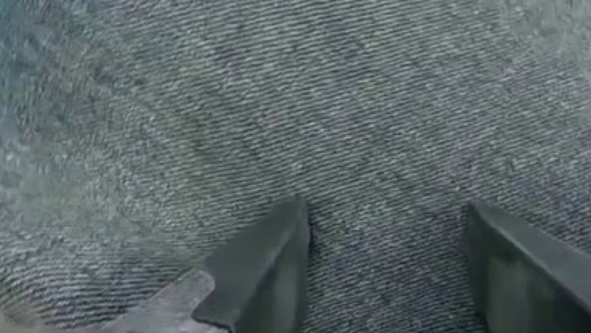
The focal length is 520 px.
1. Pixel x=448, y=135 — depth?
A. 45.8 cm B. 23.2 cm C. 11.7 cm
C. 11.7 cm
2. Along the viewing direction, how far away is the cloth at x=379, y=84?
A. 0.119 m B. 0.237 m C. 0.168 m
A. 0.119 m
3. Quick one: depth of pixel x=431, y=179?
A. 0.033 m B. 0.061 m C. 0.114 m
C. 0.114 m
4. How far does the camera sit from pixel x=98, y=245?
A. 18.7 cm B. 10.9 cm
B. 10.9 cm
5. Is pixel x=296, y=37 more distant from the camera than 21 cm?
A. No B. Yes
A. No
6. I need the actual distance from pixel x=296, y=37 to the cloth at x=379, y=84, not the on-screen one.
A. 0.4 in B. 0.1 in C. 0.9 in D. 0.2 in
C. 0.9 in
